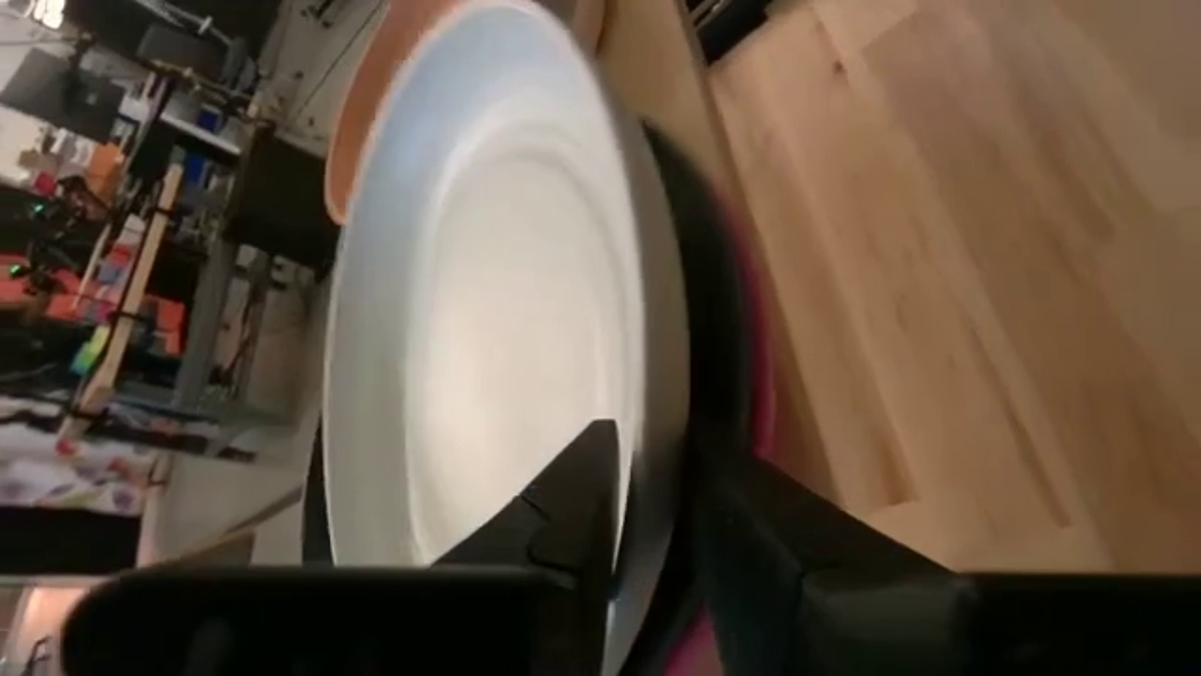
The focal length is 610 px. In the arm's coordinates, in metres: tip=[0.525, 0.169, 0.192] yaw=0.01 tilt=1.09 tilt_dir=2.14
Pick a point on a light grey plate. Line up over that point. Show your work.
Light grey plate: at (470, 322)
Spot straight below the gripper: (998, 562)
Error right in the picture ≈ -0.087 m
Error up in the picture ≈ 0.067 m
Picture right, in the arm's axes = (cos(yaw), sin(yaw)) = (cos(0.01), sin(0.01)) = (1.000, 0.010)
Picture up, in the arm's axes = (-sin(yaw), cos(yaw)) = (-0.010, 1.000)
Move = error right × picture right + error up × picture up = -0.087 × (1.000, 0.010) + 0.067 × (-0.010, 1.000) = (-0.088, 0.066) m
Target = tip + move = (0.525, 0.169) + (-0.088, 0.066) = (0.437, 0.235) m
Distance to move = √((-0.088)² + 0.066²) = 0.110 m
Lined up before the move (within 0.02 m)? 0.110 ≥ 0.02, so no
